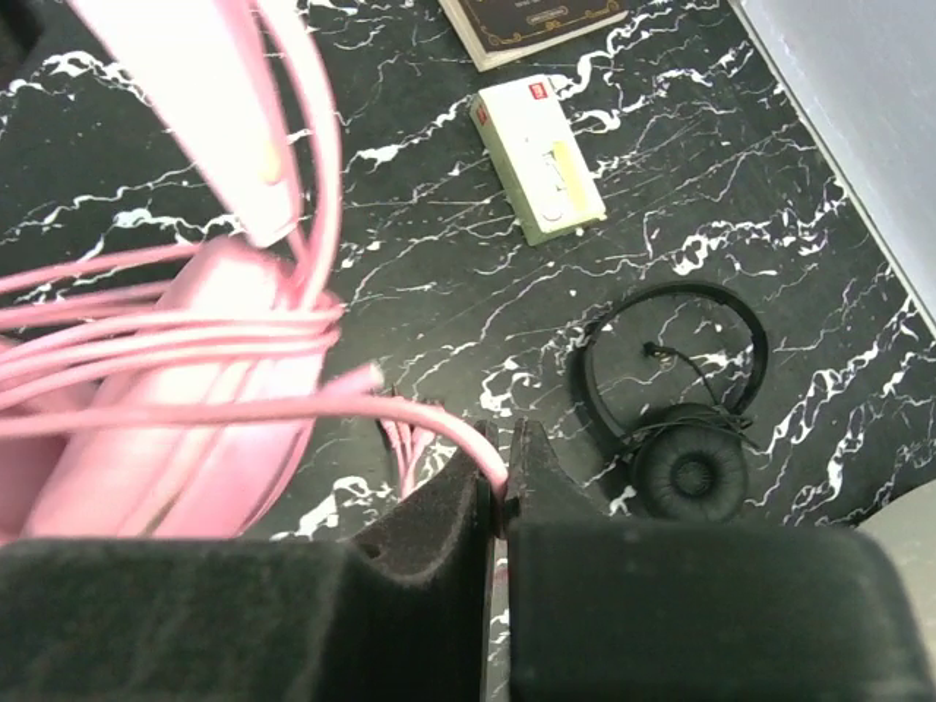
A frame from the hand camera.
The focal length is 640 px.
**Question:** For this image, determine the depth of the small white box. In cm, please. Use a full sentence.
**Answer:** The distance from the camera to the small white box comes out to 44.6 centimeters.

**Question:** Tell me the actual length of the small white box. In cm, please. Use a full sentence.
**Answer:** In real life, the small white box is about 11.4 centimeters long.

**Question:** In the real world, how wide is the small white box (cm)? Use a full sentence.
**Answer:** The small white box is approximately 6.0 centimeters in width.

